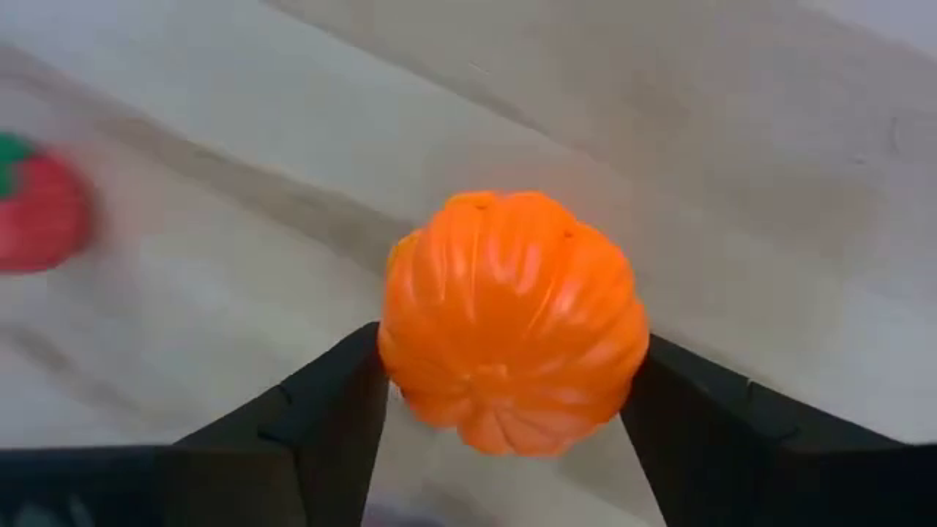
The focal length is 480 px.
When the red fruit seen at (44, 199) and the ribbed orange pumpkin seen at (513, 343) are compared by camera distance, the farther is the red fruit.
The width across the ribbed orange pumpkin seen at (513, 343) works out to 5.2 centimeters.
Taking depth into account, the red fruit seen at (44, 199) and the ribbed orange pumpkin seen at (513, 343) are 14.9 centimeters apart.
